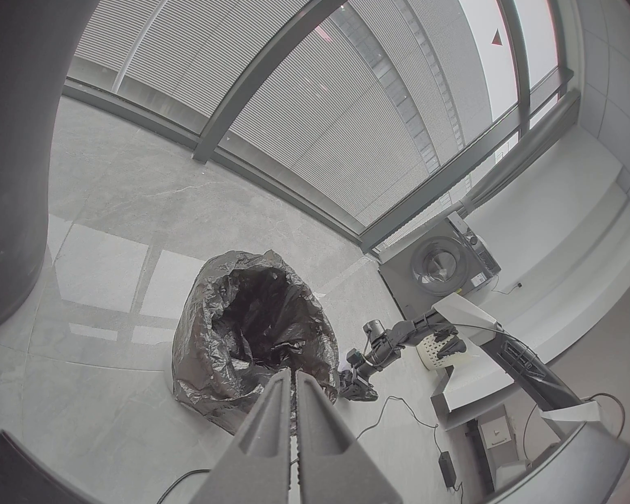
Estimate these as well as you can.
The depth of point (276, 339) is 33.5 centimeters.
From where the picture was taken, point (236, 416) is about 16.2 centimeters away.
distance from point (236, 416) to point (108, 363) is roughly 27.4 centimeters
